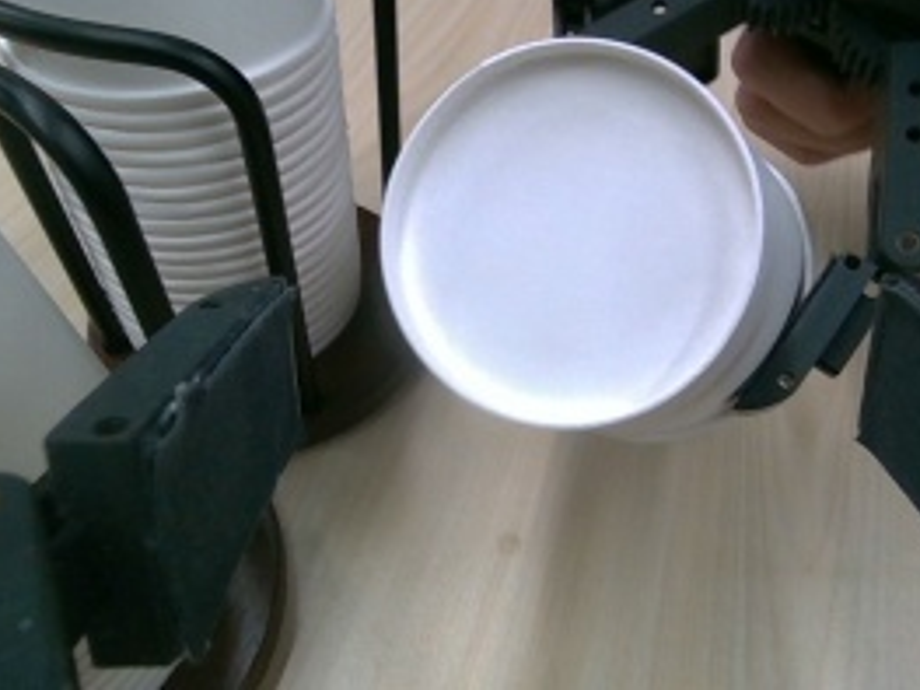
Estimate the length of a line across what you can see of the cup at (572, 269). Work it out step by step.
Real span ≈ 5.2 cm
Endpoints: (483, 407), (695, 81)
Span in pixels = √((695 - 483)² + (407 - 81)²) = 389 px
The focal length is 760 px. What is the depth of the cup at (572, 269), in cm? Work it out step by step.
Depth = focal length × real span / span in pixels = 760 × 5.2 / 389 = 10.2 cm
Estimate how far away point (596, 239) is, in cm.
10.6
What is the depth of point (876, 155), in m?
0.161
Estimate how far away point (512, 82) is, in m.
0.110
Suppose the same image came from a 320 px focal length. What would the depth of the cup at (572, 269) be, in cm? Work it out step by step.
Depth = focal length × real span / span in pixels = 320 × 5.2 / 389 = 4.3 cm
